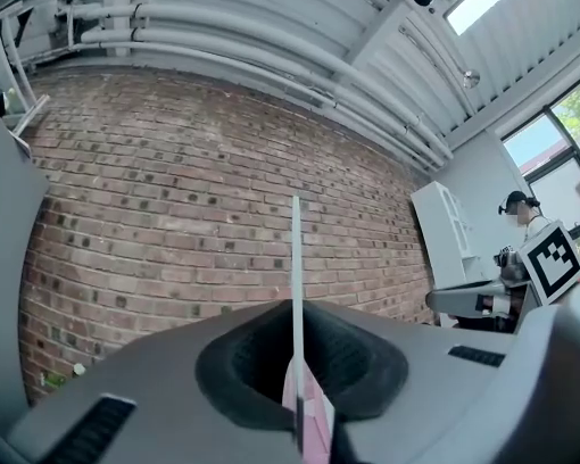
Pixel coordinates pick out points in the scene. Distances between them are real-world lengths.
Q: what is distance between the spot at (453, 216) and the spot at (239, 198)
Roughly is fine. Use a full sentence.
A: The distance separating the spot at (453, 216) and the spot at (239, 198) is roughly 1.59m.
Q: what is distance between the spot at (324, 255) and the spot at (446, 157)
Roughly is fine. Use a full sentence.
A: The distance separating the spot at (324, 255) and the spot at (446, 157) is roughly 2.35m.
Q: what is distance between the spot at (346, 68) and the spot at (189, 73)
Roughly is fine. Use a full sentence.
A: The distance separating the spot at (346, 68) and the spot at (189, 73) is roughly 1.09m.
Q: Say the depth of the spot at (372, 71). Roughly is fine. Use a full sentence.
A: The camera sees the spot at (372, 71) at a depth of 1.07m.
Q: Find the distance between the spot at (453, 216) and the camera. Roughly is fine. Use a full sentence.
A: The distance between the camera and the spot at (453, 216) comes out to 1.07m.
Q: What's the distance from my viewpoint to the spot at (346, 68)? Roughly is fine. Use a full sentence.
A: The scene depth at the spot at (346, 68) is 0.82m.
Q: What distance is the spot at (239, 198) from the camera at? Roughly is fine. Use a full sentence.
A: The range from the camera to the spot at (239, 198) is 0.72m.
